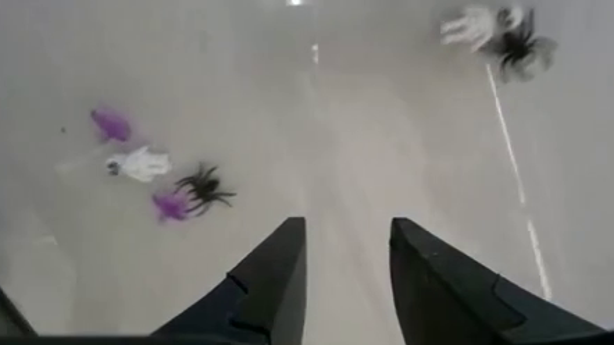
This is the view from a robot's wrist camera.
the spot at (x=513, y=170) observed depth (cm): 24
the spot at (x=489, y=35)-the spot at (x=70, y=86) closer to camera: spot at (x=489, y=35)
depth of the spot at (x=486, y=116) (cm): 23
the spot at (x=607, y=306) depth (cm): 26
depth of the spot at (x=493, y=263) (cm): 26
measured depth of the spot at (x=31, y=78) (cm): 25
